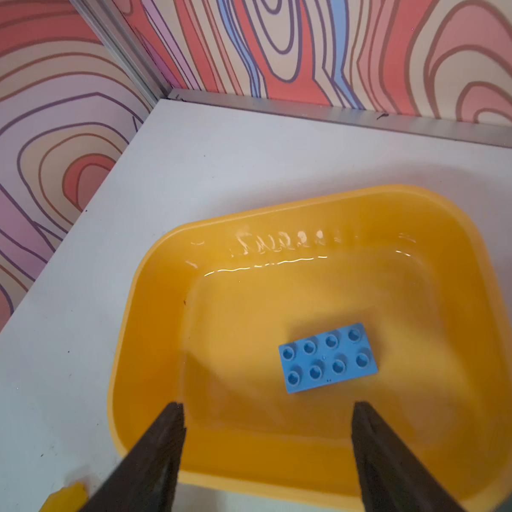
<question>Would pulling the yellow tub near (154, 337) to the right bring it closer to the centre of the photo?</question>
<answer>yes</answer>
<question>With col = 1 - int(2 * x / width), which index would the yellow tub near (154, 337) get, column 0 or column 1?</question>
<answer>column 1</answer>
